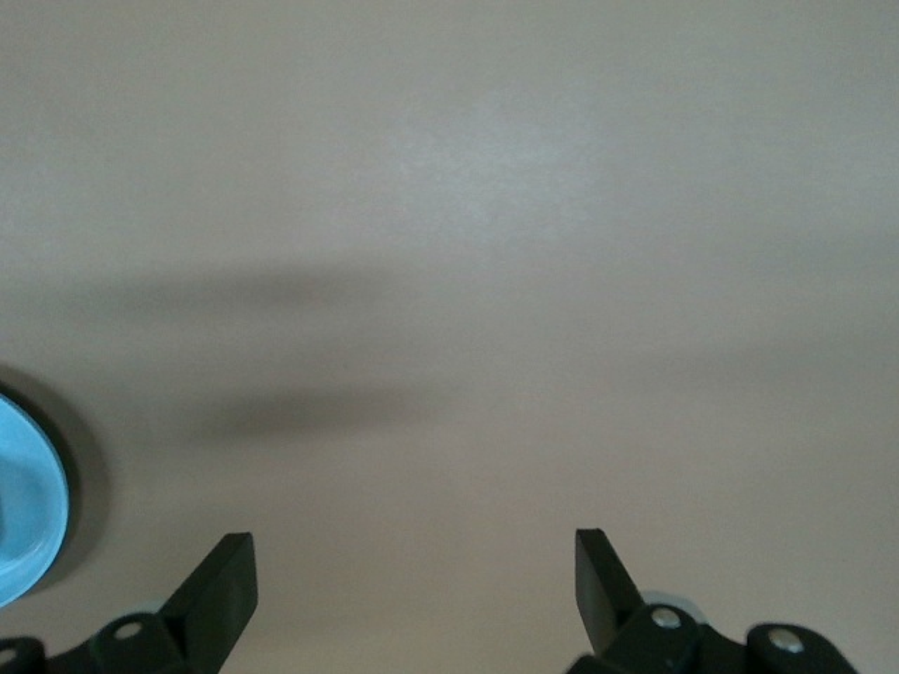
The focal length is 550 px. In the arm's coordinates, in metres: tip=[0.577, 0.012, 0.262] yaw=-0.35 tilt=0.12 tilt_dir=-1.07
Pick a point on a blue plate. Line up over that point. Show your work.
Blue plate: pixel (33, 476)
Spot straight below the gripper: (405, 351)
Error right in the image: about -0.282 m
Error up in the image: about -0.087 m
Image right, in the arm's axes = (cos(yaw), sin(yaw)) = (cos(-0.35), sin(-0.35)) = (0.939, -0.343)
Image up, in the arm's axes = (-sin(yaw), cos(yaw)) = (0.343, 0.939)
Move = error right * image right + error up * image up = -0.282 * (0.939, -0.343) + (-0.087) * (0.343, 0.939) = (-0.295, 0.015) m
Goal = tip + move = (0.577, 0.012) + (-0.295, 0.015) = (0.282, 0.027) m
Length of the move = sqrt((-0.295)^2 + 0.015^2) = 0.295 m
Lined up to begin with (within 0.02 m)? 0.295 >= 0.02, so no
